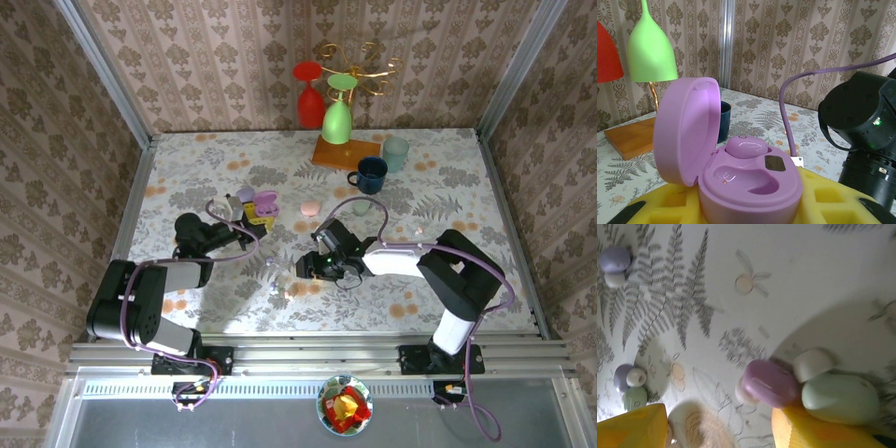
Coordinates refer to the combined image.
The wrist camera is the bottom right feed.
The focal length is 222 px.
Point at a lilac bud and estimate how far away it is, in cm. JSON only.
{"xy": [769, 383], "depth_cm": 8.5}
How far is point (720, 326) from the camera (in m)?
0.10
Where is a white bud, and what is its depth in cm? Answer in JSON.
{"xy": [814, 363], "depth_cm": 7.9}
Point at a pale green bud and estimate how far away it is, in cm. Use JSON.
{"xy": [840, 398], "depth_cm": 6.9}
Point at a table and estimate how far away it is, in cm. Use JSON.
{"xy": [788, 262], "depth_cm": 8.0}
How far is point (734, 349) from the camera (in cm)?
10.2
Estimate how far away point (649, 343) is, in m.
0.14
